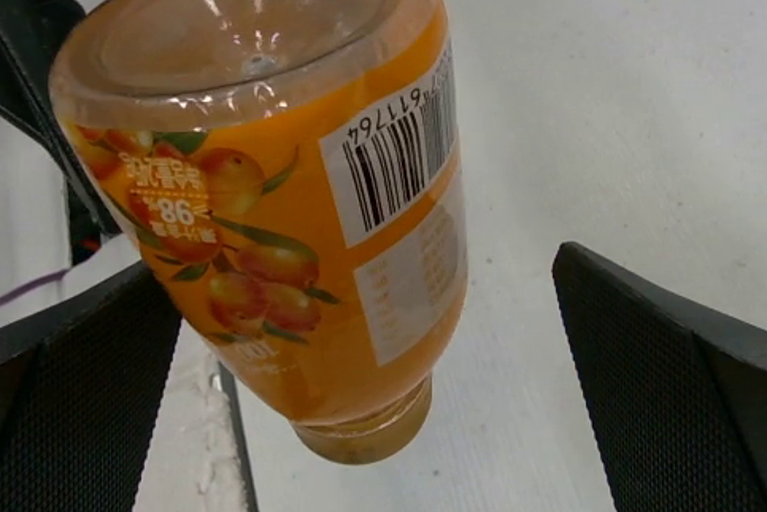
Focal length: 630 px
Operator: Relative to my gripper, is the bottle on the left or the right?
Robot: left
